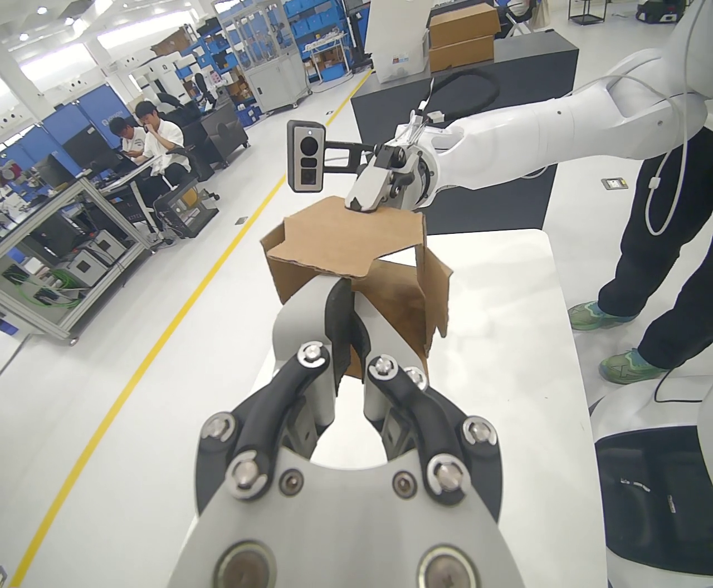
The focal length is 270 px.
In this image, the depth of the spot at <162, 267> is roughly 2.5 m.
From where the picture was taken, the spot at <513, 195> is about 1.1 m away.
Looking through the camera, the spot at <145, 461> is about 1.3 m away.
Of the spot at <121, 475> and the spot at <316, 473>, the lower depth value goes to the spot at <316, 473>.
